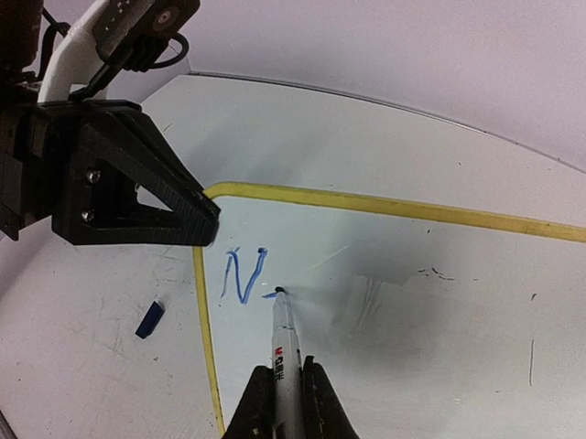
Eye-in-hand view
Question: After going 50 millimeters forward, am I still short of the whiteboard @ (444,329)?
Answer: no

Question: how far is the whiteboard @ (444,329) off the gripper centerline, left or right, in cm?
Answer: It comes to 6.8 centimeters right.

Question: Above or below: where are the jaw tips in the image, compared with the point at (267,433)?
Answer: The jaw tips appear above the point at (267,433) in the image.

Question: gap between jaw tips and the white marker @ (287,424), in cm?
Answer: About 3.2 centimeters from the white marker @ (287,424).

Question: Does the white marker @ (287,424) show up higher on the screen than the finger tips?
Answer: No.

